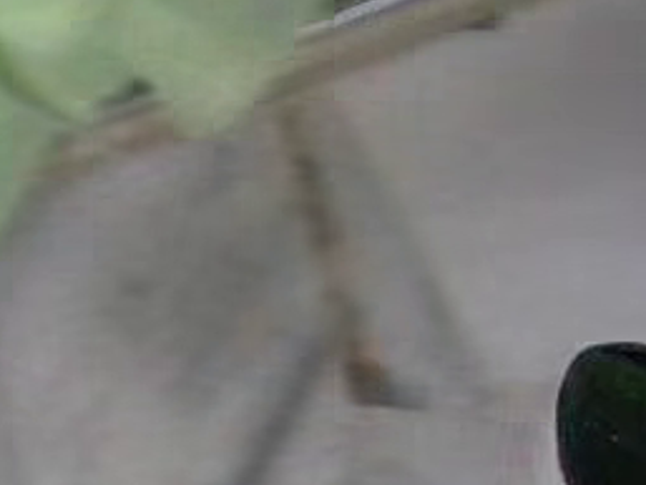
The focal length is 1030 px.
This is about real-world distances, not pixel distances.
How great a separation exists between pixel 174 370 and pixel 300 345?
0.309 ft

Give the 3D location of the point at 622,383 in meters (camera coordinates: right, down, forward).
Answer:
(0.026, 0.013, 0.096)

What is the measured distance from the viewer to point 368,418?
661mm

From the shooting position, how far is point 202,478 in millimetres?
702

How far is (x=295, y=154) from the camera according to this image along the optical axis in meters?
0.657

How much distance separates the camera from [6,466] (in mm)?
744

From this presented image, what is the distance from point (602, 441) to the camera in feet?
0.326

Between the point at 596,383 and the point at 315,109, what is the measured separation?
560 mm

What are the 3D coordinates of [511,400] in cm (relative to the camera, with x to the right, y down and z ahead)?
(11.2, 9.7, 63.6)

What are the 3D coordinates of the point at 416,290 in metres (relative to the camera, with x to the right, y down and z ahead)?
(0.055, 0.031, 0.647)

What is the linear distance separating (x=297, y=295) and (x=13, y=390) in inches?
9.39

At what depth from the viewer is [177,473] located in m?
0.707

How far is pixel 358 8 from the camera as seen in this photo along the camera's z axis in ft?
1.891

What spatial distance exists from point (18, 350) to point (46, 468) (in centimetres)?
9.1

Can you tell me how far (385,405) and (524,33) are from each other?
238mm

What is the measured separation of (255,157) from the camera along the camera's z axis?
2.181 ft

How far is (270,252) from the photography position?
66.9 centimetres
